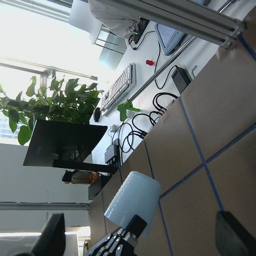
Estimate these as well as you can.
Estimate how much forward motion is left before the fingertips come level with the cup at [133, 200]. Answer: 26.0 centimeters
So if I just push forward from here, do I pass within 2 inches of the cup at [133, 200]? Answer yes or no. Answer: No
